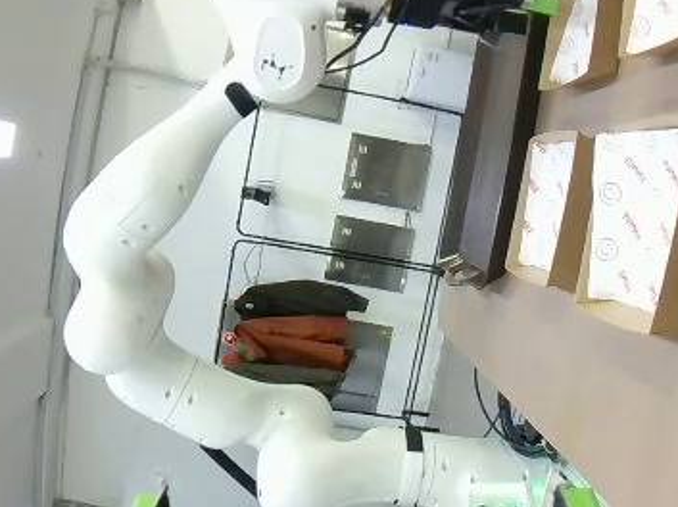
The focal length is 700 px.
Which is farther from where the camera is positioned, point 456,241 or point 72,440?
point 72,440

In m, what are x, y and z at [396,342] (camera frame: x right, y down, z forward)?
(0.367, 0.567, 4.394)

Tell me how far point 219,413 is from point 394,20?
54.1 cm

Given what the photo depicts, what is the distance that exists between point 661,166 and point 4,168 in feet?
10.875

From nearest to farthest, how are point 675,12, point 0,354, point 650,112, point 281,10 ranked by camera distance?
point 675,12, point 650,112, point 281,10, point 0,354

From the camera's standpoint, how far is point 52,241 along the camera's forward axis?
12.817 ft

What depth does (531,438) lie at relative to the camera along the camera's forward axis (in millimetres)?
955

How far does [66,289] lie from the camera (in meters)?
4.123

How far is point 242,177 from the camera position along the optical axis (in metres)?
4.365

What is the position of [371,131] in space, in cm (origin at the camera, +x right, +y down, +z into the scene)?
(20.8, -78.4, 441.4)

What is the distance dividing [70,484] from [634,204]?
4.586 metres

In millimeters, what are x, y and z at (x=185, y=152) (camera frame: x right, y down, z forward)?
(-165, -110, 734)

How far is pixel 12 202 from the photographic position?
332.7 centimetres

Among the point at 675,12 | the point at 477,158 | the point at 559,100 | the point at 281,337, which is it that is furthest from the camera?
the point at 281,337

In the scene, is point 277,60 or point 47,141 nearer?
point 277,60

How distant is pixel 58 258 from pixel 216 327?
1084 mm

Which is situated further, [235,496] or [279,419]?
[235,496]

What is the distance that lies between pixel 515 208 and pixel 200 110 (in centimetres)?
37.9

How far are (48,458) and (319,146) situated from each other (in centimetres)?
266.0

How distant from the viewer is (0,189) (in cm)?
315.6

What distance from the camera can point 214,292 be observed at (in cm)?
434.5

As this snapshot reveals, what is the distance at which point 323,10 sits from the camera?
65.8 centimetres

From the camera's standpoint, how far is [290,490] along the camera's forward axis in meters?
0.883
